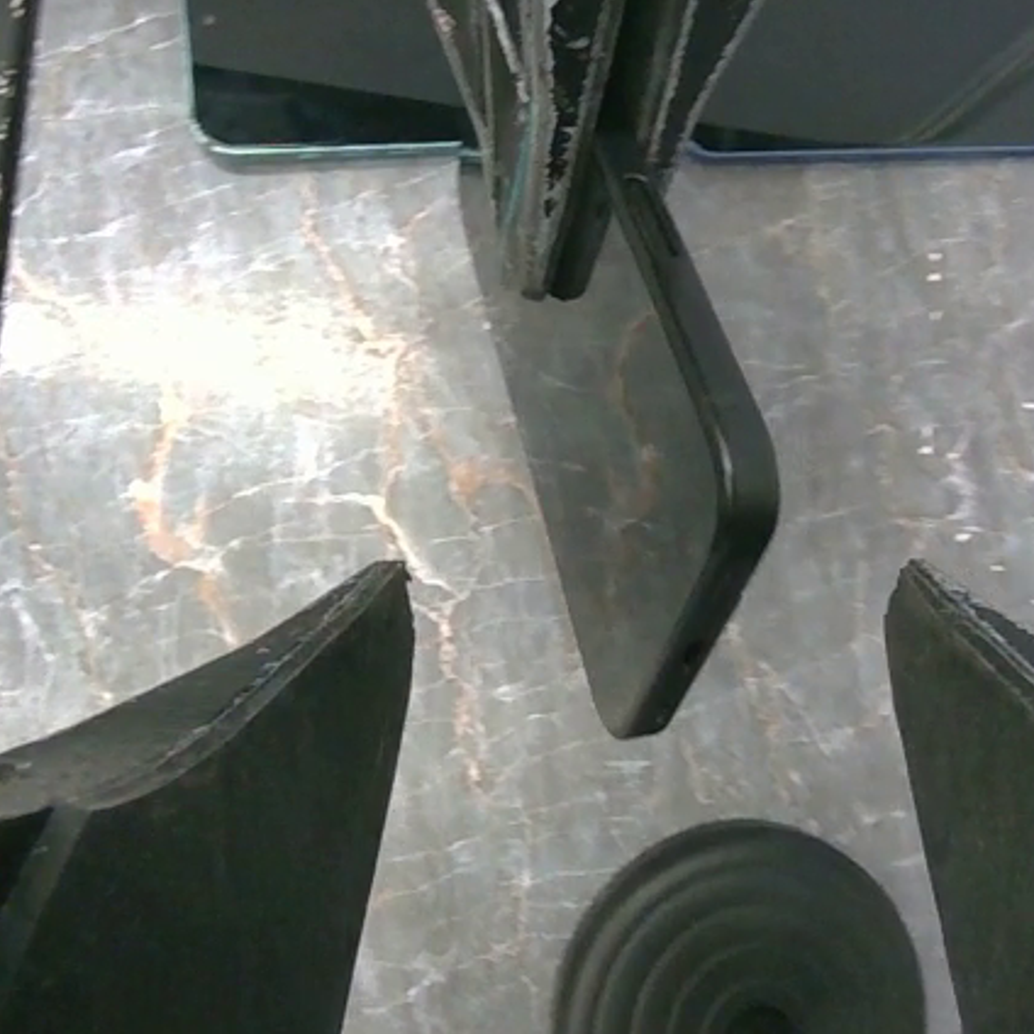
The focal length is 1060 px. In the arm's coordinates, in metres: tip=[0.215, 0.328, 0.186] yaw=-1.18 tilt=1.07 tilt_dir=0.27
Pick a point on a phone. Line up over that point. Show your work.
Phone: pixel (647, 445)
Going straight down, the gripper lands at: (649, 580)
Error right in the picture ~ -0.002 m
Error up in the picture ~ 0.018 m
Picture right, in the arm's axes = (cos(yaw), sin(yaw)) = (cos(-1.18), sin(-1.18)) = (0.381, -0.925)
Picture up, in the arm's axes = (-sin(yaw), cos(yaw)) = (0.925, 0.381)
Move = error right * picture right + error up * picture up = -0.002 * (0.381, -0.925) + 0.018 * (0.925, 0.381) = (0.016, 0.009) m
Target = tip + move = (0.215, 0.328) + (0.016, 0.009) = (0.231, 0.337) m
Distance to move = sqrt(0.016**2 + 0.009**2) = 0.018 m
Lined up before the move (within 0.02 m)? 0.018 < 0.02, so yes
